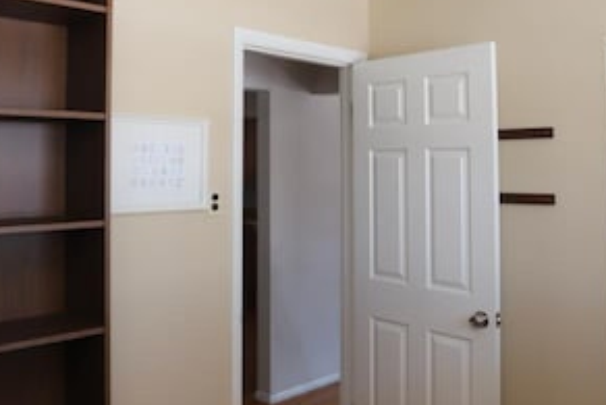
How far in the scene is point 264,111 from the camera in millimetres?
4153

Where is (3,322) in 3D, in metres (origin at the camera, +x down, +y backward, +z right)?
(0.36, -1.93, -0.90)

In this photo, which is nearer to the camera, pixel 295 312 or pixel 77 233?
pixel 77 233

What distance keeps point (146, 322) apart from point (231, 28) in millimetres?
1198

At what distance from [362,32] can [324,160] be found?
1.48 meters

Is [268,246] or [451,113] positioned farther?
[268,246]

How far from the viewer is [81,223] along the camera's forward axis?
5.95 feet

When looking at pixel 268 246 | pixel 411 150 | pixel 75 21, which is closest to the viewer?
pixel 75 21

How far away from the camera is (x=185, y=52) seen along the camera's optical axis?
242 centimetres

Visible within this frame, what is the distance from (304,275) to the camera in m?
4.43

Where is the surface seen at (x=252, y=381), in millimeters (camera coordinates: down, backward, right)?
(1163, -4451, -355)

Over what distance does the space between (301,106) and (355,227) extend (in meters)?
1.46

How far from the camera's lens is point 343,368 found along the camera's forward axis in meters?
3.32

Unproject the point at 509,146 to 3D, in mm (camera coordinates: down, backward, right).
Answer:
(-250, -2793, 865)

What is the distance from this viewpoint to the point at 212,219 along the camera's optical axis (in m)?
2.56

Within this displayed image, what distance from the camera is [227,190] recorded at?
8.53 ft

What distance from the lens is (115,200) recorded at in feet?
7.34

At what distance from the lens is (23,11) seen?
5.95ft

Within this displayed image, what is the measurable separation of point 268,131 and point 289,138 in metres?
0.19

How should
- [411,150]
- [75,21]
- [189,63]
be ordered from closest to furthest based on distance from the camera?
1. [75,21]
2. [189,63]
3. [411,150]

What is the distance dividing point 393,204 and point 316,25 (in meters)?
0.90

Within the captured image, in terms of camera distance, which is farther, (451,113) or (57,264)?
(451,113)

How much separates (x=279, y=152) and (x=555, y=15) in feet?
6.67
